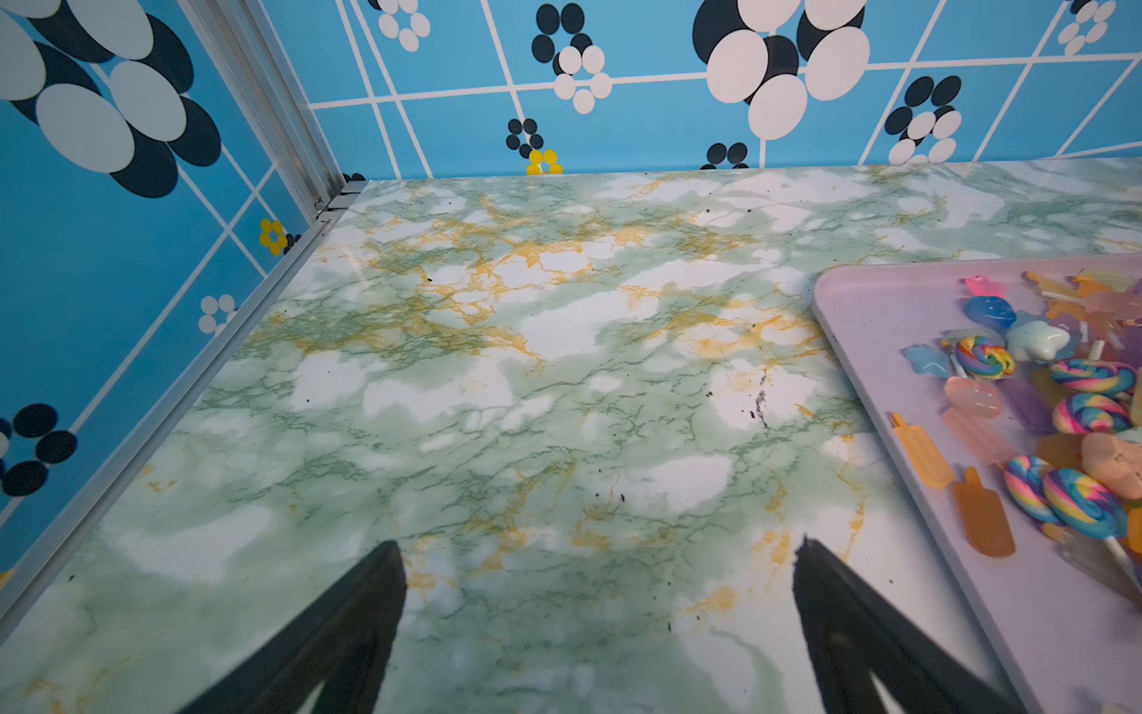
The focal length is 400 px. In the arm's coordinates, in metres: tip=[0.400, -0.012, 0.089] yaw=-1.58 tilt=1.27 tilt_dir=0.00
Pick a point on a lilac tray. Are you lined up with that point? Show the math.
Lilac tray: at (1060, 626)
Where the gripper would land if it went straight down: (597, 642)
Offset right in the image ≈ 0.172 m
Offset up in the image ≈ 0.002 m
Image right, in the arm's axes = (cos(yaw), sin(yaw)) = (cos(-1.58), sin(-1.58)) = (-0.009, -1.000)
Image up, in the arm's axes = (-sin(yaw), cos(yaw)) = (1.000, -0.009)
Move = offset right × image right + offset up × image up = 0.172 × (-0.009, -1.000) + 0.002 × (1.000, -0.009) = (0.000, -0.172) m
Goal = tip + move = (0.400, -0.012) + (0.000, -0.172) = (0.400, -0.184) m
Distance to move = √(0.000² + (-0.172)²) = 0.172 m
Lined up (within 0.02 m)? 0.172 ≥ 0.02, so no
